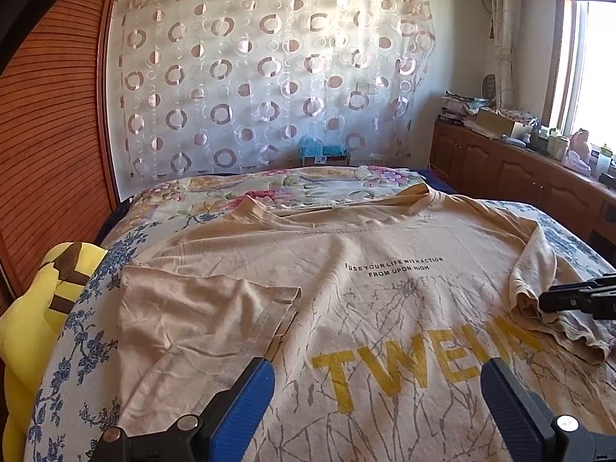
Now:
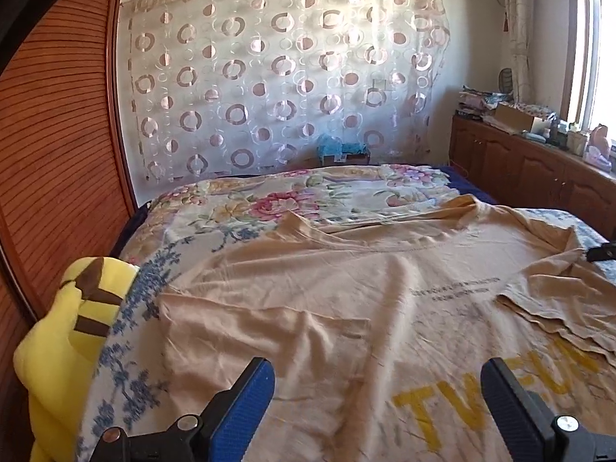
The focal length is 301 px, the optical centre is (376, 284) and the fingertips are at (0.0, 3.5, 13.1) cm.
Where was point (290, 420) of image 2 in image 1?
[212, 372]
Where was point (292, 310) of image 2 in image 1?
[232, 278]
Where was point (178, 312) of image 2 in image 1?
[136, 281]
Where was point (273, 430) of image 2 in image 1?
[196, 380]
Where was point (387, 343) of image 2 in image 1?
[312, 307]
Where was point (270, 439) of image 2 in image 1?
[190, 387]
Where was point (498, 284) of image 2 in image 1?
[440, 264]
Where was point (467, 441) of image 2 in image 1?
[381, 406]
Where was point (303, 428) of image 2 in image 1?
[221, 379]
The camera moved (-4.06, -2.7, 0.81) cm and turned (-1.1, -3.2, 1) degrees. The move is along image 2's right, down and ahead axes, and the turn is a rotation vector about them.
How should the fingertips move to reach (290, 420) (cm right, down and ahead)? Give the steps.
Match in image 1: (212, 372)
Lens distortion: too large to triangulate
Estimated depth ≈ 15.7 cm
Right of the camera ≈ -5.0 cm
Down from the camera ≈ 7.9 cm
From the fingertips = (right, down, depth) − fingertips = (-5.0, 7.9, 15.7) − (0.0, 3.5, 13.1) = (-5.0, 4.4, 2.6) cm
Would the fingertips close on that exact spot? no
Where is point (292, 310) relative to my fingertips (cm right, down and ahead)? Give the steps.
Match in image 1: (232, 278)
Lens distortion: too large to triangulate
Estimated depth ≈ 22.3 cm
Right of the camera ≈ -6.4 cm
Down from the camera ≈ 2.0 cm
From the fingertips = (right, down, depth) − fingertips = (-6.4, 2.0, 22.3) − (0.0, 3.5, 13.1) = (-6.4, -1.5, 9.2) cm
Would the fingertips close on that exact spot? no
